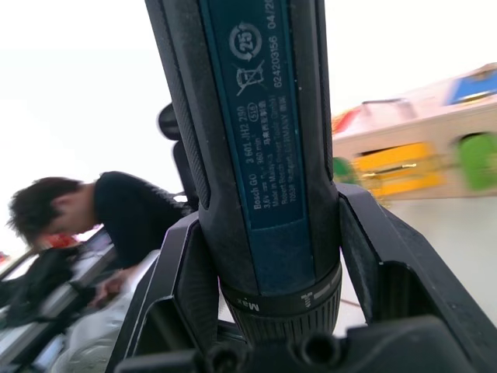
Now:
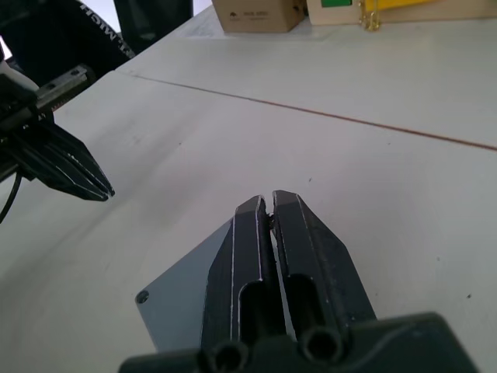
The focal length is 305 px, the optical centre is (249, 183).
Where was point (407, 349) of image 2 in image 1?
on the gripper
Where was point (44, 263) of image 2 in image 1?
out of view
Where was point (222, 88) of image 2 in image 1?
hidden
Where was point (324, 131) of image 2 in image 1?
hidden
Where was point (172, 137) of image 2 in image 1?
hidden
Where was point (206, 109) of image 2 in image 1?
hidden
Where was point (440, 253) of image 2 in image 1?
out of view
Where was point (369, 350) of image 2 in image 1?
on the gripper
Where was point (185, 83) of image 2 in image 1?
hidden
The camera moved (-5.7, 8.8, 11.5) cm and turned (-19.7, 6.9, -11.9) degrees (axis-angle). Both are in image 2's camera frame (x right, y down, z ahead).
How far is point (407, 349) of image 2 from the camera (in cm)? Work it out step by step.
In image 1: it moves with the camera, so can't triangulate
Depth by eye ≈ 4.6 cm
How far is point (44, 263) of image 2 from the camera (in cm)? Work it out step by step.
In image 1: out of view, so can't triangulate
Depth by eye ≈ 24.8 cm
